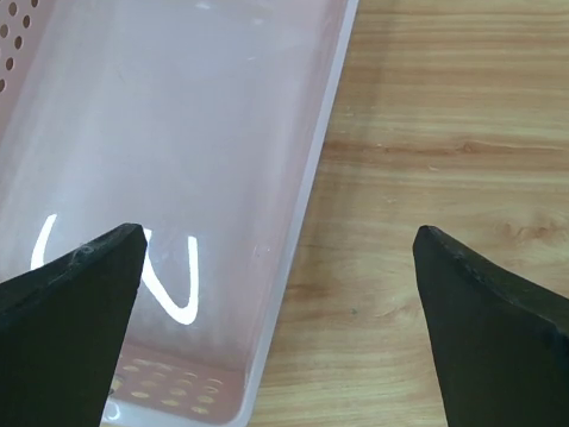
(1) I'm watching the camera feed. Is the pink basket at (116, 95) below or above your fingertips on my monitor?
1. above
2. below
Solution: 1
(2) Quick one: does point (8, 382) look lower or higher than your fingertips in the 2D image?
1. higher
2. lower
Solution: 2
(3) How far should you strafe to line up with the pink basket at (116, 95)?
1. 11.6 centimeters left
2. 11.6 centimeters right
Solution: 1
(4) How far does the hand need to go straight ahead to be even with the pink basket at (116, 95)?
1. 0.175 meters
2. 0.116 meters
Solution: 1
